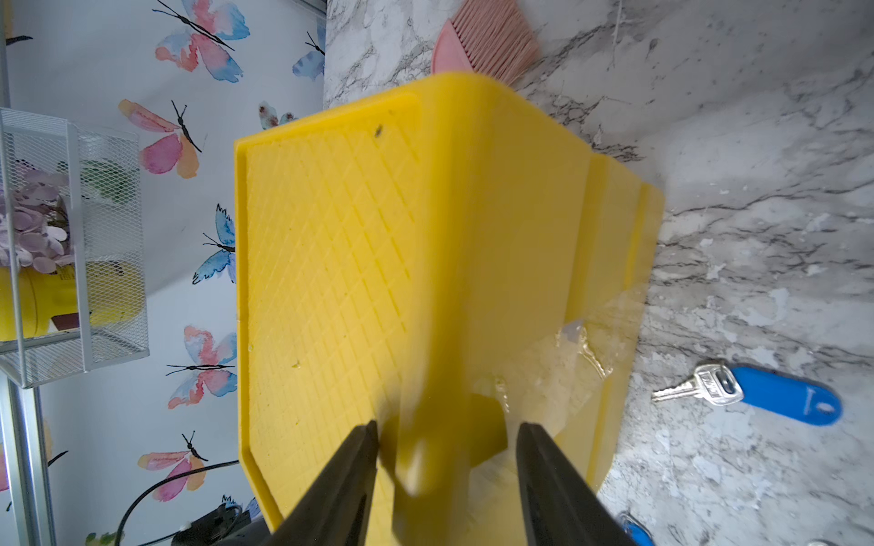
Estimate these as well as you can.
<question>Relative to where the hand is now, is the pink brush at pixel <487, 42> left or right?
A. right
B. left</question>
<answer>A</answer>
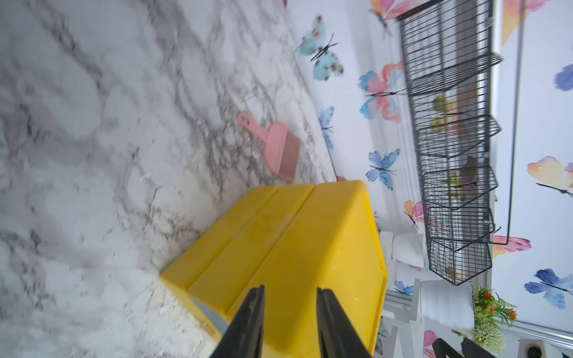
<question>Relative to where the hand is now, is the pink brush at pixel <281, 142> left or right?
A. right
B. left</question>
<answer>B</answer>
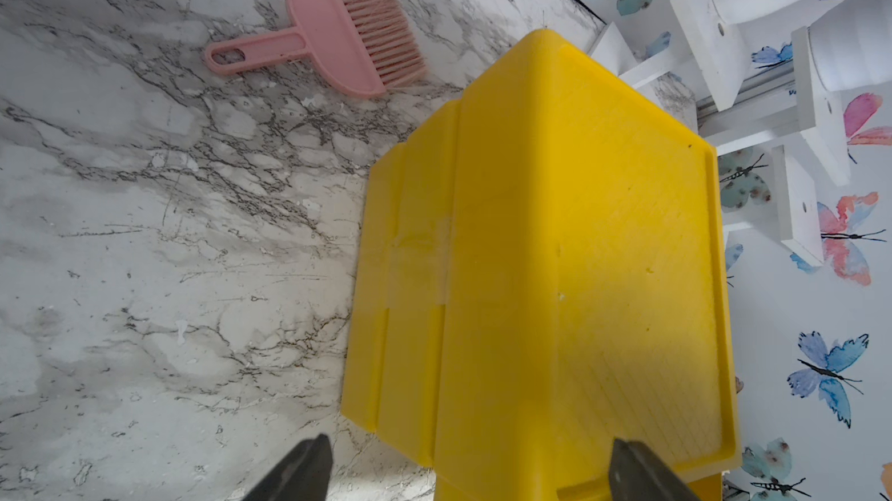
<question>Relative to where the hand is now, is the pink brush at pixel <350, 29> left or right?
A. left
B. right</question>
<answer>A</answer>
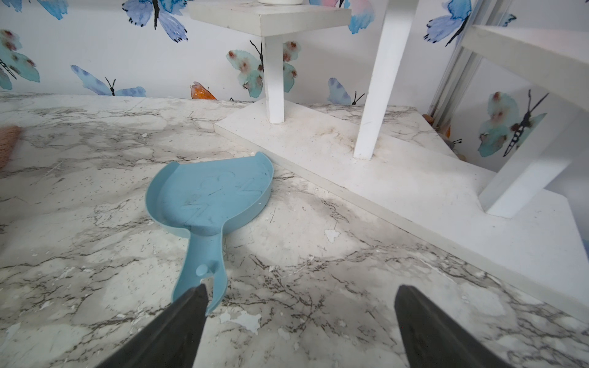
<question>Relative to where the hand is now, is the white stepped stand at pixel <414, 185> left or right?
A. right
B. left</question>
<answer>A</answer>
